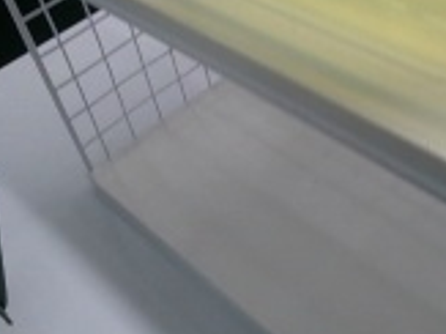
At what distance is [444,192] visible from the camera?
0.14 metres

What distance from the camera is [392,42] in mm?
166

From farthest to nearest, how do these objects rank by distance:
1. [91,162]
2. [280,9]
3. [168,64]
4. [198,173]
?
[168,64] → [91,162] → [198,173] → [280,9]

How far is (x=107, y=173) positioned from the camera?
42.0 cm

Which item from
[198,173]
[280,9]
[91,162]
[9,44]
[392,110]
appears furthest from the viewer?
[9,44]

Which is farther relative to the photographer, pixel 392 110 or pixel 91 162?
pixel 91 162

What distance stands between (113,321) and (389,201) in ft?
0.60

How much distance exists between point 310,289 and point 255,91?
180mm

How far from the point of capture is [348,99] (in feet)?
0.50

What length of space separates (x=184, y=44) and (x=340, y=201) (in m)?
0.20

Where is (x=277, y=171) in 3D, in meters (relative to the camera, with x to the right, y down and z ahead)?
(0.036, 0.003, 0.394)

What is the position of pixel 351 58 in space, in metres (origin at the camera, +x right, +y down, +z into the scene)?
(0.036, -0.030, 0.164)

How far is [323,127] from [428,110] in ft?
0.10

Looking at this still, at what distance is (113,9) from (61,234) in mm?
225

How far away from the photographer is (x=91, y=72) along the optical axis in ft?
1.74

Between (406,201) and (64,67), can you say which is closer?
(406,201)

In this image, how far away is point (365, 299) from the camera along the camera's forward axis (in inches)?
12.58

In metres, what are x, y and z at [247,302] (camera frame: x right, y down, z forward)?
(0.014, 0.075, 0.331)

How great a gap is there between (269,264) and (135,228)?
10.4 centimetres

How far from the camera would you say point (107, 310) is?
14.29 inches

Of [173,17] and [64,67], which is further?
[64,67]

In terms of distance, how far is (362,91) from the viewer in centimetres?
15.4

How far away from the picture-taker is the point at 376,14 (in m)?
0.17
